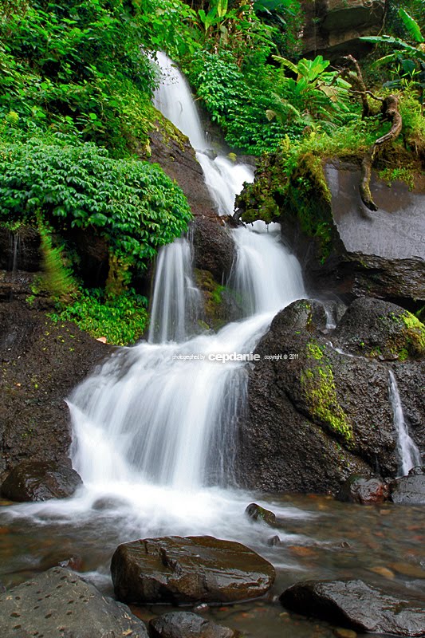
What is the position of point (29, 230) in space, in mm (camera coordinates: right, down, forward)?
(-2888, -1388, 7082)

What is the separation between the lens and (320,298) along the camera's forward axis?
7.58 meters

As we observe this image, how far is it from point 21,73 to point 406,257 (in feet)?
26.6

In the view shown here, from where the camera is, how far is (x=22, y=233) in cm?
705

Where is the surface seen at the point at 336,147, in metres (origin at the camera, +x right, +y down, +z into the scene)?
(2.25, -3.10, 8.12)

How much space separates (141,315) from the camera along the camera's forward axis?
8.06 m

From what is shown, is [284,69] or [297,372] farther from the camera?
[284,69]

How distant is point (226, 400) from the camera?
17.8 feet

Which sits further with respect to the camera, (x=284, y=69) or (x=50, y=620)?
(x=284, y=69)

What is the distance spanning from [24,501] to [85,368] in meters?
2.28

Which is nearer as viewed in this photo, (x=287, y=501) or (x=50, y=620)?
(x=50, y=620)

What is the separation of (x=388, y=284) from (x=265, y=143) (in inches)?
355

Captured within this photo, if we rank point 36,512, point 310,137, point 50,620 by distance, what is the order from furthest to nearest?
point 310,137, point 36,512, point 50,620

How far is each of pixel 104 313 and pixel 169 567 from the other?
17.7 feet

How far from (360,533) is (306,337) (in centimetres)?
239

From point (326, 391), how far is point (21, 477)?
3367 millimetres

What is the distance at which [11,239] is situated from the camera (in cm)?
702

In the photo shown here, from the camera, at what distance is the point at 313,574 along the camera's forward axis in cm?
304

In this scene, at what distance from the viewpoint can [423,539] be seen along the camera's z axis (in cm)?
357

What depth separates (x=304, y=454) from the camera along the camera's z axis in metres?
4.90

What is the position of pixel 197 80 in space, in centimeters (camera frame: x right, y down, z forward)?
(-51, -807, 1519)

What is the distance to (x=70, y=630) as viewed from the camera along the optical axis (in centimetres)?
198

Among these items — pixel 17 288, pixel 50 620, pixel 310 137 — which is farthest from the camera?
pixel 310 137
